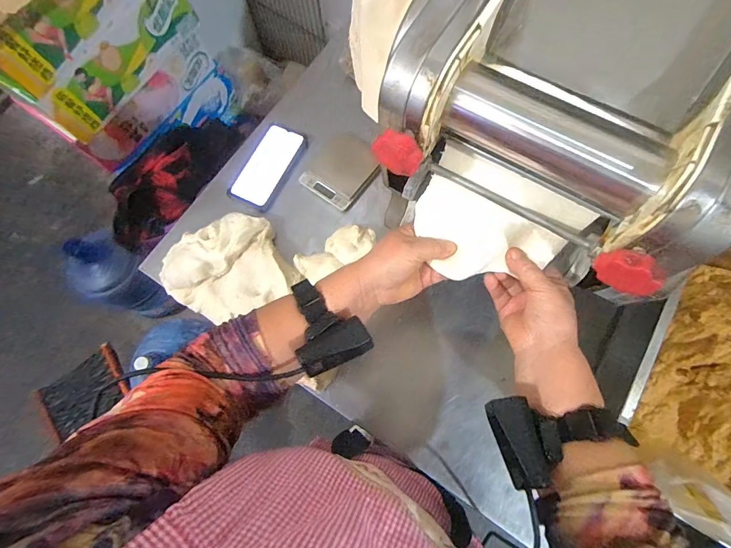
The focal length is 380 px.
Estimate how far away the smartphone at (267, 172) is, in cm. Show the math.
Edges: (292, 130), (245, 202)
Real span parallel to the image plane ≈ 15.5 cm
Span in the image = √((292 - 245)² + (202 - 130)²) = 86 px
Depth = focal length × real span / span in the image = 380 × 15.5 / 86 = 68.5 cm
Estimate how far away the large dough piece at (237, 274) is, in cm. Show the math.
Edges: (161, 285), (274, 231)
Real span parallel to the image plane ≈ 19.5 cm
Span in the image = √((274 - 161)² + (285 - 231)²) = 125 px
Depth = focal length × real span / span in the image = 380 × 19.5 / 125 = 59.3 cm
